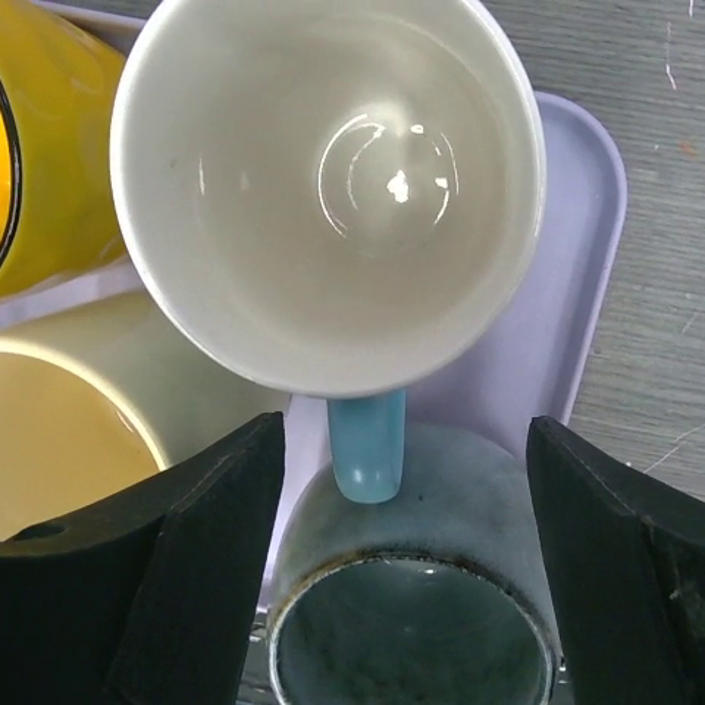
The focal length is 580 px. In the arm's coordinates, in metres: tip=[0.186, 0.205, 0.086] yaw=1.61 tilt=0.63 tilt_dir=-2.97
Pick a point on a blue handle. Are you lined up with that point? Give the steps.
Blue handle: at (366, 426)
Going straight down, the gripper lands at: (403, 428)
Error right in the image ≈ -0.008 m
Error up in the image ≈ 0.006 m
Image right, in the arm's axes = (cos(yaw), sin(yaw)) = (cos(1.61), sin(1.61)) = (-0.039, 0.999)
Image up, in the arm's axes = (-sin(yaw), cos(yaw)) = (-0.999, -0.039)
Move = error right × image right + error up × image up = -0.008 × (-0.039, 0.999) + 0.006 × (-0.999, -0.039) = (-0.006, -0.008) m
Goal = tip + move = (0.186, 0.205) + (-0.006, -0.008) = (0.180, 0.197) m
Distance to move = √((-0.006)² + (-0.008)²) = 0.010 m
Lined up (within 0.02 m)? 0.010 < 0.02, so yes
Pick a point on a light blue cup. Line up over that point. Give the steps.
Light blue cup: at (294, 143)
Going straight down, the gripper lands at: (403, 428)
Error right in the image ≈ -0.034 m
Error up in the image ≈ 0.073 m
Image right, in the arm's axes = (cos(yaw), sin(yaw)) = (cos(1.61), sin(1.61)) = (-0.039, 0.999)
Image up, in the arm's axes = (-sin(yaw), cos(yaw)) = (-0.999, -0.039)
Move = error right × image right + error up × image up = -0.034 × (-0.039, 0.999) + 0.073 × (-0.999, -0.039) = (-0.072, -0.037) m
Goal = tip + move = (0.186, 0.205) + (-0.072, -0.037) = (0.114, 0.168) m
Distance to move = √((-0.072)² + (-0.037)²) = 0.081 m
Lined up before moving (within 0.02 m)? 0.081 ≥ 0.02, so no
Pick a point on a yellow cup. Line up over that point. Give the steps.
Yellow cup: at (33, 81)
Going straight down, the gripper lands at: (403, 428)
Error right in the image ≈ -0.086 m
Error up in the image ≈ 0.084 m
Image right, in the arm's axes = (cos(yaw), sin(yaw)) = (cos(1.61), sin(1.61)) = (-0.039, 0.999)
Image up, in the arm's axes = (-sin(yaw), cos(yaw)) = (-0.999, -0.039)
Move = error right × image right + error up × image up = -0.086 × (-0.039, 0.999) + 0.084 × (-0.999, -0.039) = (-0.081, -0.089) m
Goal = tip + move = (0.186, 0.205) + (-0.081, -0.089) = (0.105, 0.116) m
Distance to move = √((-0.081)² + (-0.089)²) = 0.120 m
Lined up before moving (within 0.02 m)? 0.120 ≥ 0.02, so no
